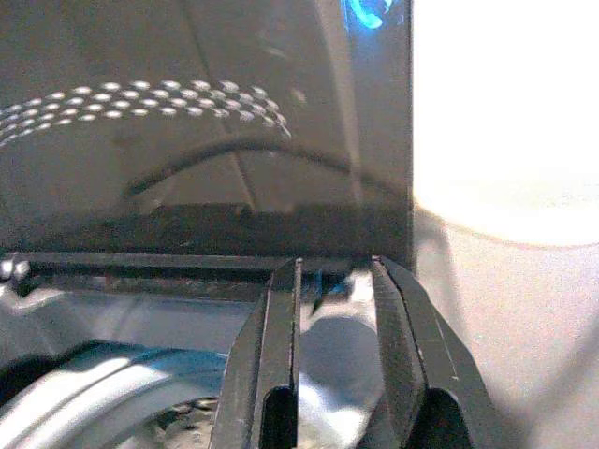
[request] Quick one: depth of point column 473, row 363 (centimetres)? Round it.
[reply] I'd estimate 7 cm.
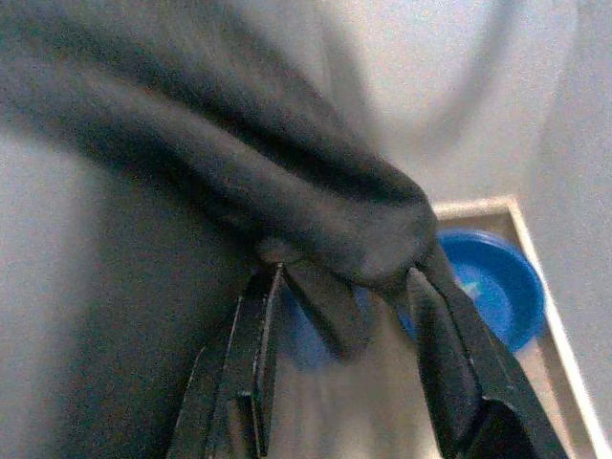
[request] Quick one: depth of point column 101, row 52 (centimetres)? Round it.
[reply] I'd estimate 7 cm.
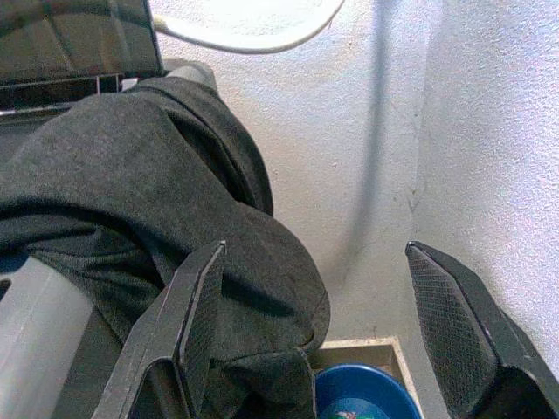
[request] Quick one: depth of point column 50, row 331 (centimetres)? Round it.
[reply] I'd estimate 13 cm.
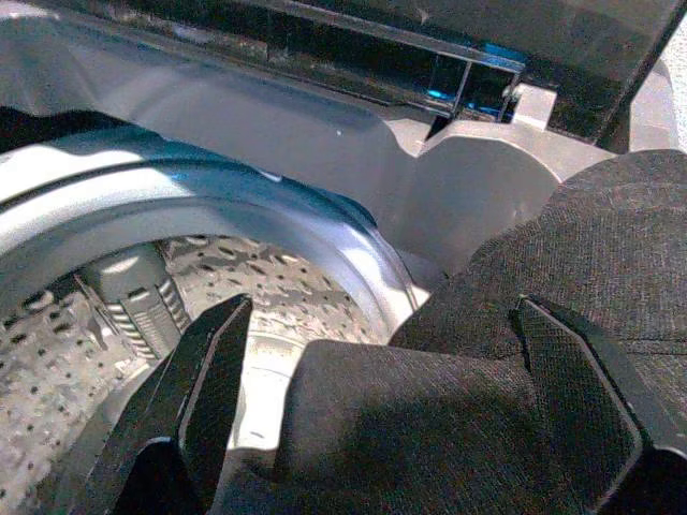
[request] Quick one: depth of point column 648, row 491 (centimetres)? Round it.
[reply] I'd estimate 7 cm.
